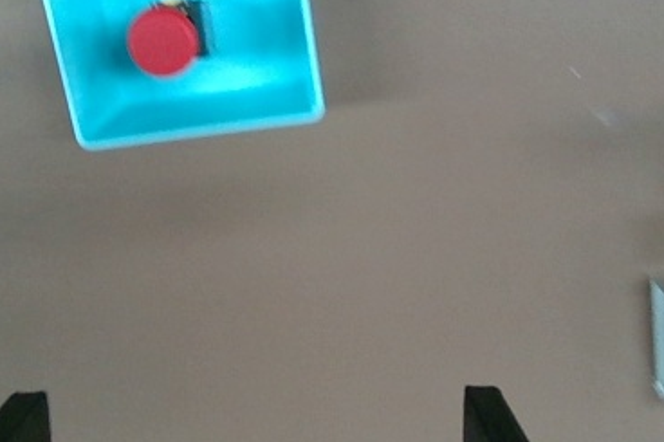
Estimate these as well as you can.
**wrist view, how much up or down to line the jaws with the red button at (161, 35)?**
Offset is 100 millimeters up.

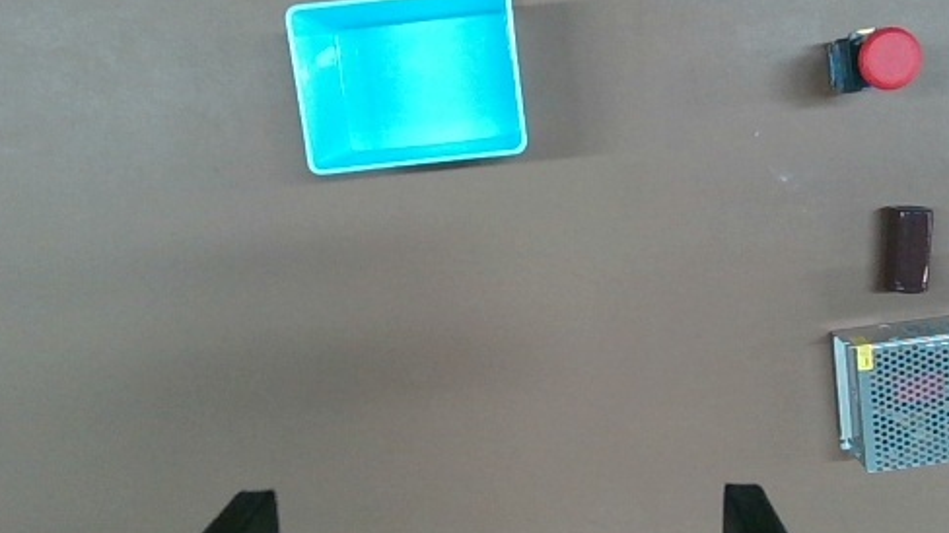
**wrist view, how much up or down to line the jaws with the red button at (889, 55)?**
Offset is 138 millimeters up.

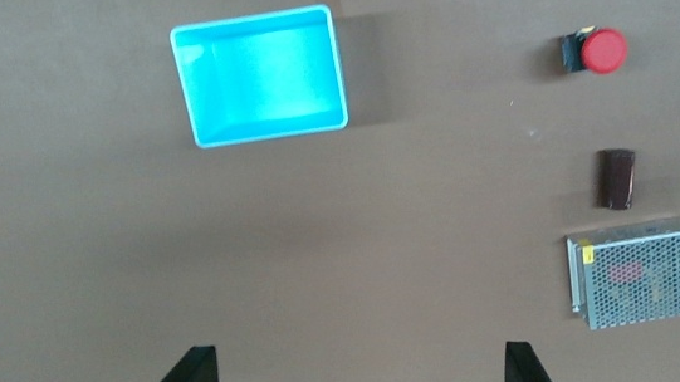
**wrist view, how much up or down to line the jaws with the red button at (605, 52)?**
Offset is 143 millimeters up.

